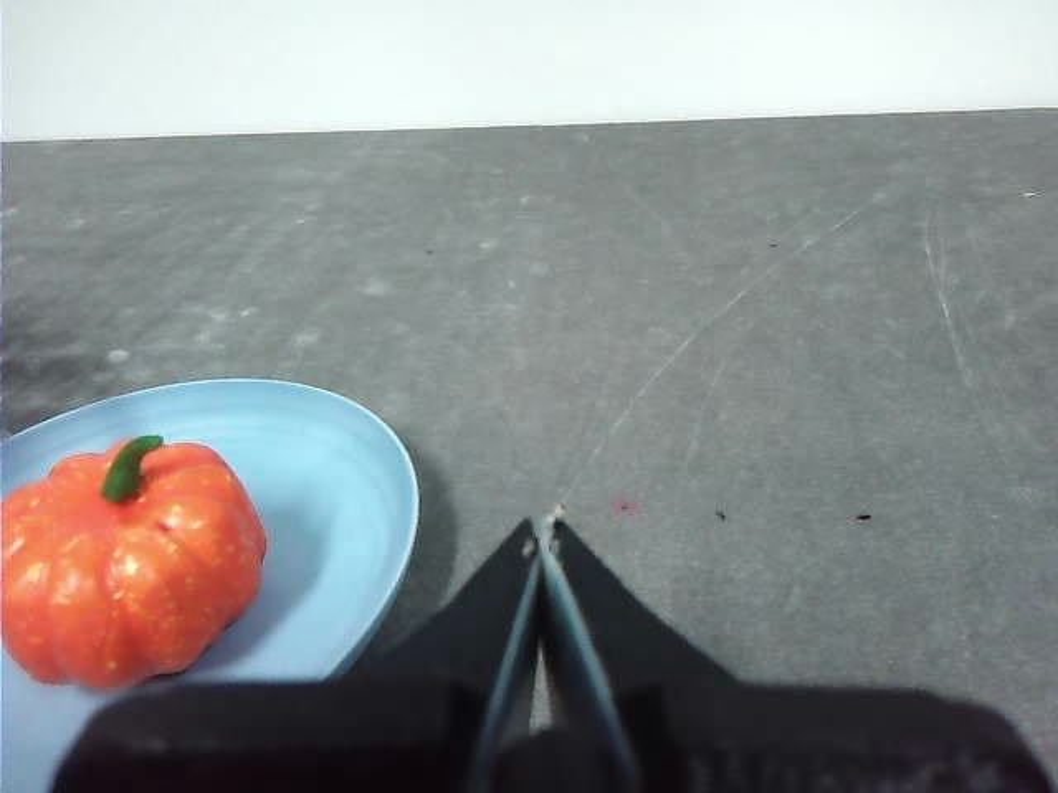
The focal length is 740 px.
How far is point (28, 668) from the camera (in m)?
0.216
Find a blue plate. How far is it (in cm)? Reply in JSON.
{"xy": [324, 471], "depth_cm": 31.5}
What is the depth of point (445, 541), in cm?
28.6
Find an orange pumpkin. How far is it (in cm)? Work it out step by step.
Location: (134, 549)
Endpoints: (133, 441), (133, 683)
Apparent size = 683 - 441 = 242 px
True size ≈ 7.1 cm
Distance = focal length × true size / apparent size = 740 × 7.1 / 242 = 21.7 cm
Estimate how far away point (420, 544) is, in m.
0.286
